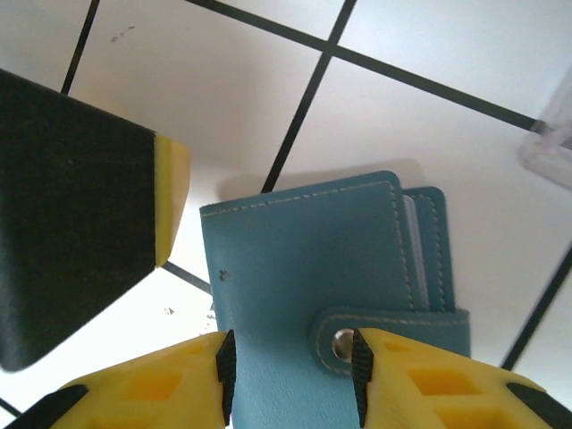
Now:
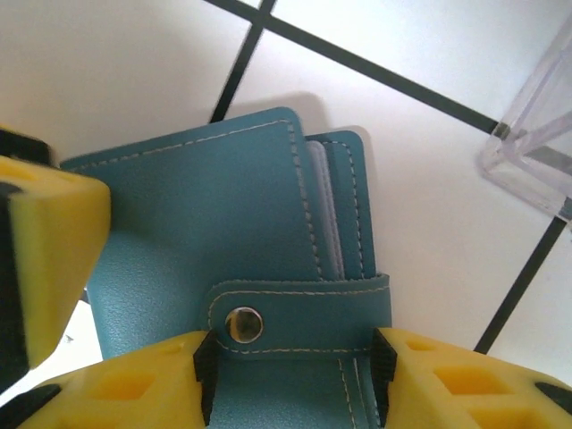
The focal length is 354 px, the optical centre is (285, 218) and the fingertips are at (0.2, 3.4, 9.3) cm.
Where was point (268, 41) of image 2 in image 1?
[334, 65]
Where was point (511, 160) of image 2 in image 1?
[549, 151]
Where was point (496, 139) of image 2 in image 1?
[535, 135]
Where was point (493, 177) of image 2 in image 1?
[535, 167]
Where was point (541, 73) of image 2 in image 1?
out of view
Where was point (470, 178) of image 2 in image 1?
[514, 171]
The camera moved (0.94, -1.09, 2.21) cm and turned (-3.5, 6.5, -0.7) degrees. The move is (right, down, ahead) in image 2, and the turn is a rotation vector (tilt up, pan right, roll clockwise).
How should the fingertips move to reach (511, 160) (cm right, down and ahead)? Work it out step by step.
Match in image 1: (549, 151)
Lens distortion: small
Corrected for the turn = (549, 151) rotated by (3.5, -6.5, 0.7) degrees = (495, 137)
Shift in y = 137 - 160 = -23 px
Pixels from centre = 137 - 218 = -81 px
Depth = (focal length × move down - pixels from centre × move ahead) / shift = (354 × (-1.09) - (-81) × 2.21) / (-23) = (-385.86 - (-179.01)) / (-23) = -206.85 / (-23) = 9.0 cm
Right of the camera = (x - centre x) × depth / focal length = (511 - 285) × 9.0 / 354 = 5.7 cm
Down from the camera = (y - centre y) × depth / focal length = (160 - 218) × 9.0 / 354 = -1.5 cm
From the fingertips = (right, down, depth) - fingertips = (5.7, -1.5, 9.0) - (0.2, 3.4, 9.3) = (5.5, -4.9, -0.3) cm
Between the fingers? no
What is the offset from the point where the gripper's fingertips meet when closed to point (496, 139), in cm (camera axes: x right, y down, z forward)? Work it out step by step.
Match in image 1: (535, 135)
Lens distortion: small
Corrected for the turn = (535, 135) rotated by (3.5, -6.5, 0.7) degrees = (483, 121)
Shift in y = 121 - 139 = -18 px
Pixels from centre = 121 - 218 = -97 px
Depth = (focal length × move down - pixels from centre × move ahead) / shift = (354 × (-1.09) - (-97) × 2.21) / (-18) = (-385.86 - (-214.37)) / (-18) = -171.49 / (-18) = 9.5 cm
Right of the camera = (x - centre x) × depth / focal length = (496 - 285) × 9.5 / 354 = 5.7 cm
Down from the camera = (y - centre y) × depth / focal length = (139 - 218) × 9.5 / 354 = -2.1 cm
From the fingertips = (right, down, depth) - fingertips = (5.7, -2.1, 9.5) - (0.2, 3.4, 9.3) = (5.5, -5.5, 0.2) cm
Between the fingers? no
